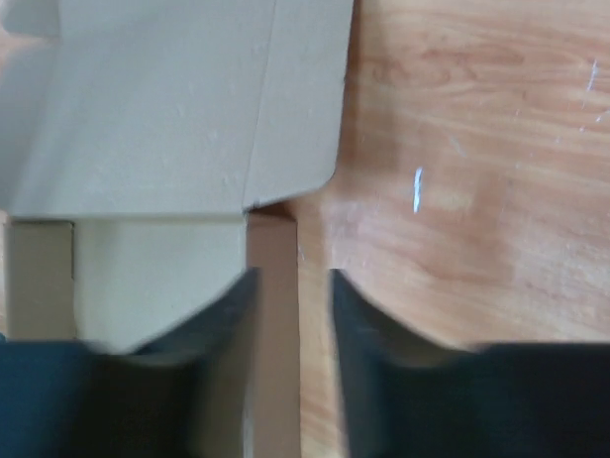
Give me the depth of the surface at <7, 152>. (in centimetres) About 36.0 centimetres.
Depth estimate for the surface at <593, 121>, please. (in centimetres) About 19.7 centimetres.
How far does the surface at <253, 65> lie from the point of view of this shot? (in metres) About 0.256 metres.
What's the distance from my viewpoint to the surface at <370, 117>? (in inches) About 9.8 inches.
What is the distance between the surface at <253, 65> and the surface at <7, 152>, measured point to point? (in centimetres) About 27.4 centimetres.
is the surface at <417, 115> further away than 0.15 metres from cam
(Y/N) Y.
